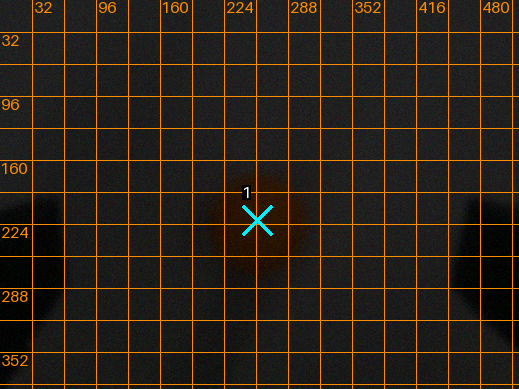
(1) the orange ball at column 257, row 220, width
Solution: Approximately 3.9 cm
